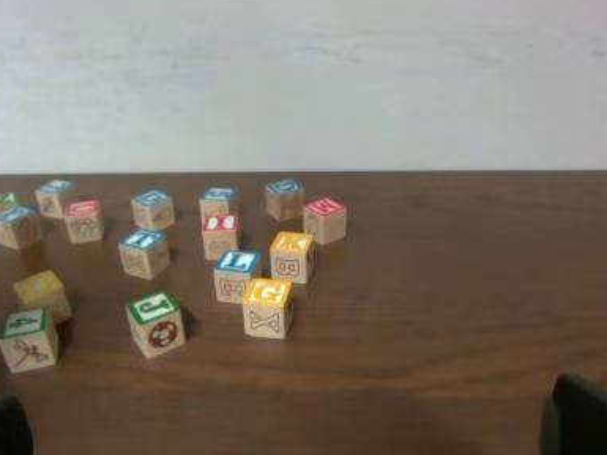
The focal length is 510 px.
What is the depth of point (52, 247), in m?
0.487
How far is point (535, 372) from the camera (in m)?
0.324
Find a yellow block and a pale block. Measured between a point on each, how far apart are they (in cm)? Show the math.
Yellow block: pixel (268, 293), depth ~ 35.7 cm
Pale block: pixel (152, 312), depth ~ 34.5 cm
Gap across the image ~ 7.9 cm
Depth gap = 35.7 - 34.5 = 1.2 cm
Distance = sqrt(gap across the image**2 + depth gap**2) = sqrt(7.9**2 + 1.2**2) = 8.0 cm
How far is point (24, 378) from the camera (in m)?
0.340
